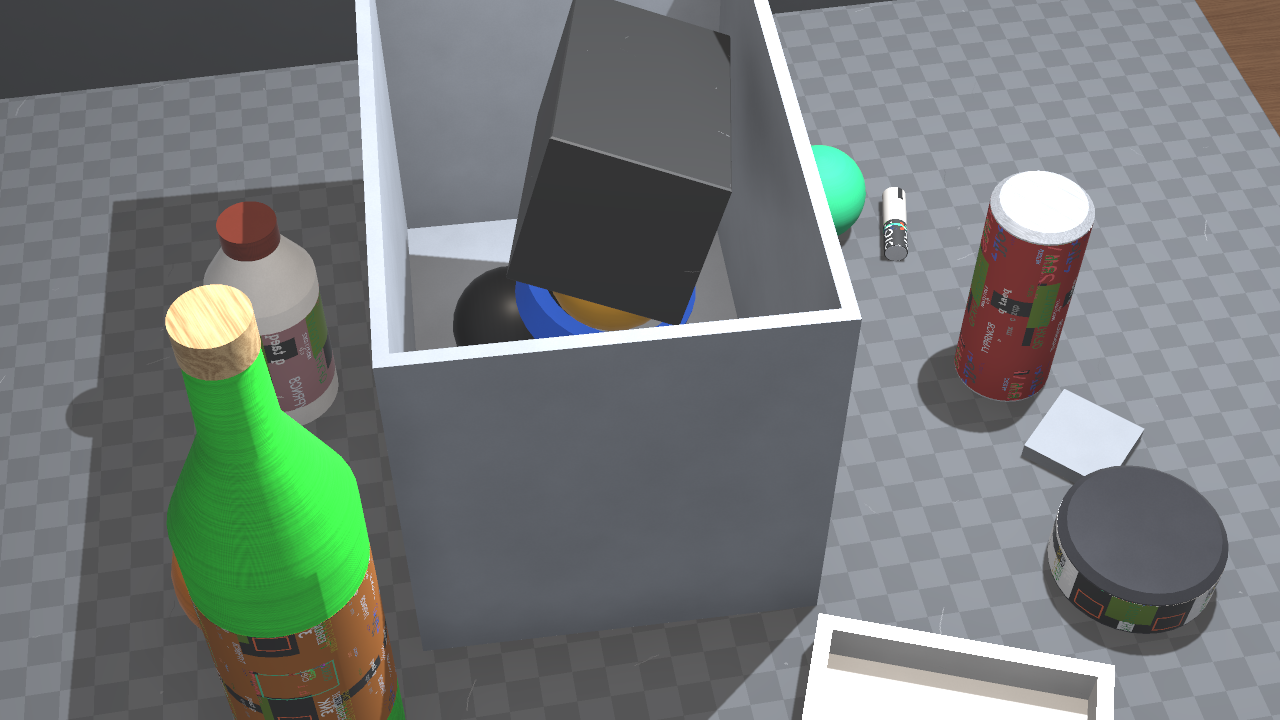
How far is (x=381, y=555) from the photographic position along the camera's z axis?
0.887 m

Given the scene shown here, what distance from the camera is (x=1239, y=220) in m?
1.049

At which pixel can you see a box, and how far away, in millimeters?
(627, 161), 738 millimeters

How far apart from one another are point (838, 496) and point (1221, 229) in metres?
0.320

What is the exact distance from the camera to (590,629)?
85.7 cm

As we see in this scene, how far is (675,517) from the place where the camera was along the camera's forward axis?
31.17 inches

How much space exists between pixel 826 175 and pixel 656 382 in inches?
12.62

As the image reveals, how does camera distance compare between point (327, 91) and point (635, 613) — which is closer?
point (635, 613)

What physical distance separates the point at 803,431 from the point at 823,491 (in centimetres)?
5.0

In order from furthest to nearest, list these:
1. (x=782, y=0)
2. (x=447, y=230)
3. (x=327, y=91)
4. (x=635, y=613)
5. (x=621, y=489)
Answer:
(x=782, y=0) → (x=327, y=91) → (x=447, y=230) → (x=635, y=613) → (x=621, y=489)

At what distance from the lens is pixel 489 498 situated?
76.0 cm

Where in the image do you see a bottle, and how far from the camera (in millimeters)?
(272, 535), 647 millimeters

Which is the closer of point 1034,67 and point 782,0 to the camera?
point 1034,67

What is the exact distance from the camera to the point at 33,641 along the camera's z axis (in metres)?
0.853

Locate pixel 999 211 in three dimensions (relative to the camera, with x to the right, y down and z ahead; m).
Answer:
(0.182, -0.075, 0.865)

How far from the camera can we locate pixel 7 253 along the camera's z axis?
1.025 metres

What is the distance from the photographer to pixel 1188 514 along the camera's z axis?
0.864 m

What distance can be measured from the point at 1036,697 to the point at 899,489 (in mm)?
138

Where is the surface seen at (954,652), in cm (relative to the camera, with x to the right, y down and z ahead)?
(15.2, 14.1, 82.4)
